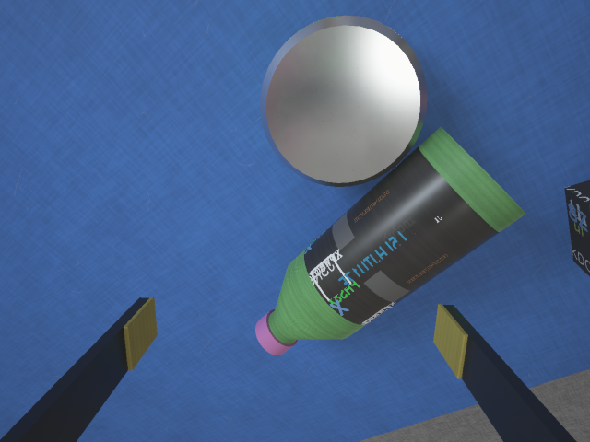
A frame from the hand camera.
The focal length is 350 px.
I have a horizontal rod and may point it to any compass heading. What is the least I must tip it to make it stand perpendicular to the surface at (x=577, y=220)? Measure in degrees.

0 degrees

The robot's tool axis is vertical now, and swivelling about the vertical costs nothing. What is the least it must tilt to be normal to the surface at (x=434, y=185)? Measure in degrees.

43 degrees

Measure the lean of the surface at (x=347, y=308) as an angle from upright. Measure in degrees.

89 degrees

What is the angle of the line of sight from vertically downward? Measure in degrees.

29 degrees

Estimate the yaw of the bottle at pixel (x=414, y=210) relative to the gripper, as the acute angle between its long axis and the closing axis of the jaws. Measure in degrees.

50 degrees

